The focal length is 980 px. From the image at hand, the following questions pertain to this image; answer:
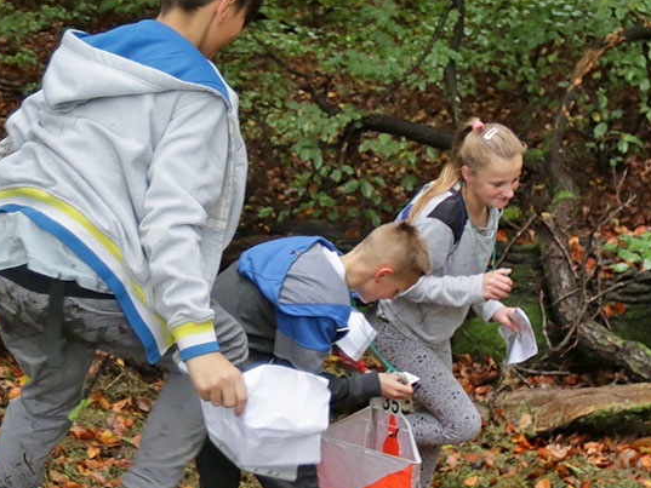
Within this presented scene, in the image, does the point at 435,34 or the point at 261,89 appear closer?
the point at 435,34

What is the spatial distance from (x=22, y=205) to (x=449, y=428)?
194 cm

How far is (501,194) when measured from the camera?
12.4 ft

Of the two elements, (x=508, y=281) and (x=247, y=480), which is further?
(x=247, y=480)

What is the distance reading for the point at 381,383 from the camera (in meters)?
3.30

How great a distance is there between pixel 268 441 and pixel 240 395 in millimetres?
255

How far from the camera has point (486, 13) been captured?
7861 millimetres

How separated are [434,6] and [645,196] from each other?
277 cm

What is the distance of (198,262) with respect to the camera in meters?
2.49

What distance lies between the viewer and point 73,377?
288 centimetres

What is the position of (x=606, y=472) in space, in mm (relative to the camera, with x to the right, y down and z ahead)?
(1416, 1153, 4858)

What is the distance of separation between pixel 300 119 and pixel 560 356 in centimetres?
231

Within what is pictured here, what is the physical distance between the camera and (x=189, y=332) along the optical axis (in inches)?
96.1

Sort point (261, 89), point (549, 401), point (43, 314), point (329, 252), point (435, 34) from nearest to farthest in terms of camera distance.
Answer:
point (43, 314)
point (329, 252)
point (549, 401)
point (435, 34)
point (261, 89)

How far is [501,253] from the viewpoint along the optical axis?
6418mm

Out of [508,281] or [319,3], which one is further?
[319,3]

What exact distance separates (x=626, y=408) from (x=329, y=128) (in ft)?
8.66

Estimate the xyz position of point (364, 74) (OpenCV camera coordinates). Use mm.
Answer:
(262, -1135, 6635)

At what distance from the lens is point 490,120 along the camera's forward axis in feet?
32.9

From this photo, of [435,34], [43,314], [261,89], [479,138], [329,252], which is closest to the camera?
[43,314]

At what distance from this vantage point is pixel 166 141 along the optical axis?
2549 millimetres

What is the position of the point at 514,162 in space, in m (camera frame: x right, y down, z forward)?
(0.72, -0.31, 3.75)

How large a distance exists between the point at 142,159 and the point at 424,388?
5.58ft
